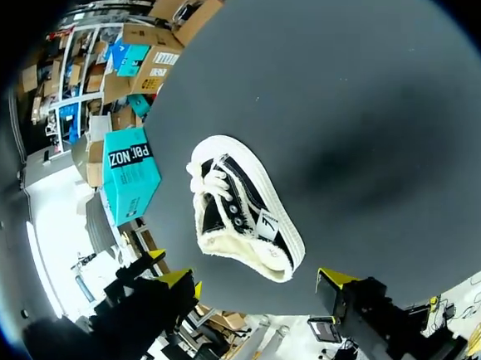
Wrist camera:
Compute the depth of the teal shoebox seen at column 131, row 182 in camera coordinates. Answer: Around 39.7 centimetres.
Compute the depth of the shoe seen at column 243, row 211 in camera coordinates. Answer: Around 23.0 centimetres.
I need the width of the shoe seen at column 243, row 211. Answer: About 13.8 centimetres.
